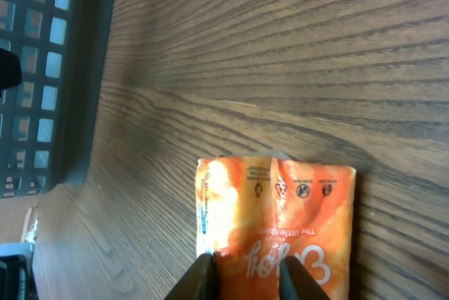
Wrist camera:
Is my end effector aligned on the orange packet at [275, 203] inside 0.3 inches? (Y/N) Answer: N
